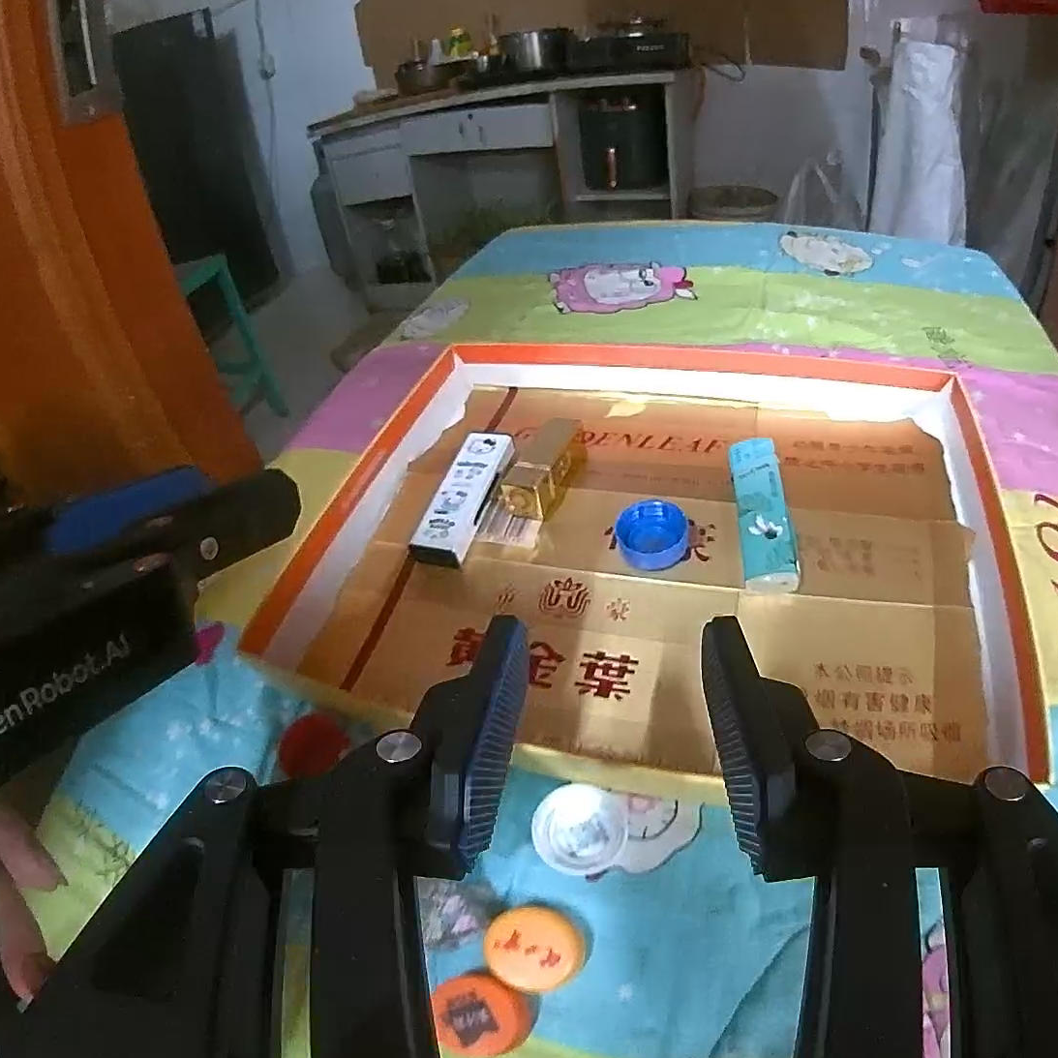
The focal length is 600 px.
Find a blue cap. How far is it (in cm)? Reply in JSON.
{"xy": [654, 529], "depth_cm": 25.3}
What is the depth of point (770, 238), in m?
0.53
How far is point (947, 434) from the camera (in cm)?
28.3
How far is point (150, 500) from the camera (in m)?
0.14
